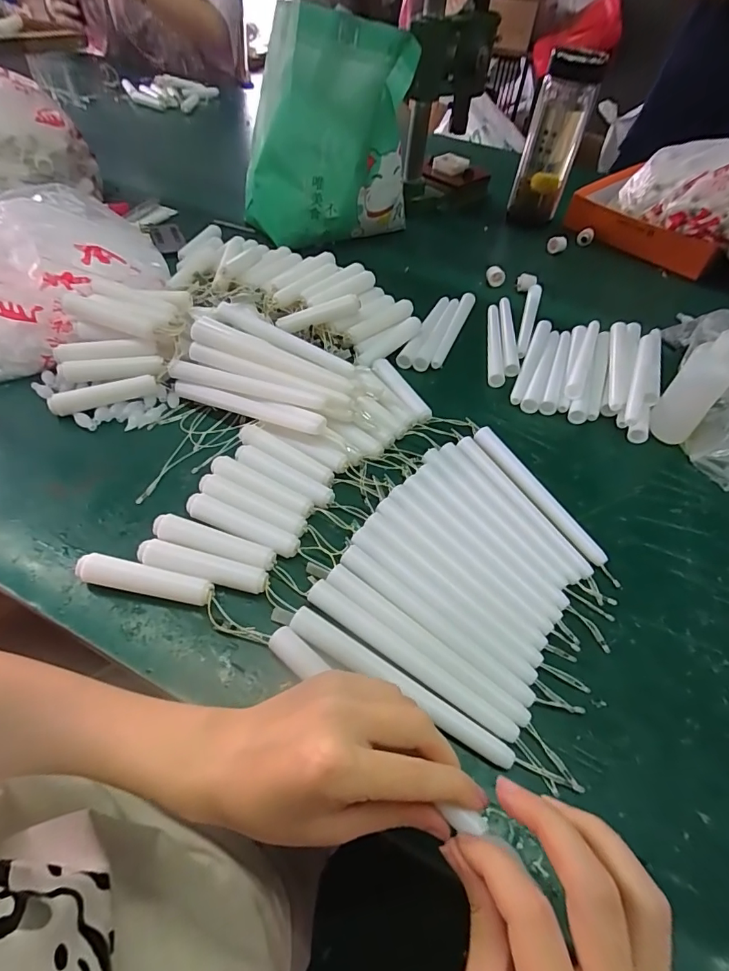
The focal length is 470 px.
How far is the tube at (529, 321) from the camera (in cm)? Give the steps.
Edge pixels: (536, 283), (519, 359)
Actual span ≈ 9.4 cm
Span in the image = sqrt((536 - 519)^2 + (359 - 283)^2) = 78 px
Depth = focal length * actual span / span in the image = 470 * 9.4 / 78 = 56.6 cm
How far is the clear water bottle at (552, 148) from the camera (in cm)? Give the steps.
Edge pixels: (583, 50), (524, 225)
Actual span ≈ 27.2 cm
Span in the image = sqrt((583 - 524)^2 + (225 - 50)^2) = 185 px
Depth = focal length * actual span / span in the image = 470 * 27.2 / 185 = 69.1 cm
